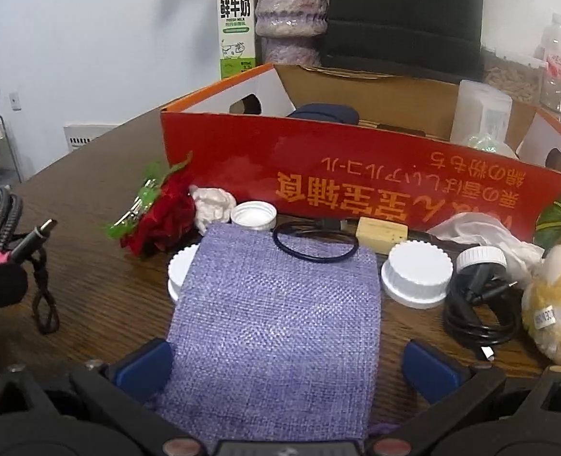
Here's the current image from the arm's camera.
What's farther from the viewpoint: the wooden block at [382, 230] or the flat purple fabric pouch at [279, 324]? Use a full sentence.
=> Out of the wooden block at [382, 230] and the flat purple fabric pouch at [279, 324], the one further from the camera is the wooden block.
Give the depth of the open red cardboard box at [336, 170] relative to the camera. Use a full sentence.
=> The open red cardboard box at [336, 170] appears at a camera distance of 0.219 metres.
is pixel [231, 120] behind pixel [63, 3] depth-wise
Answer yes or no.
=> No.
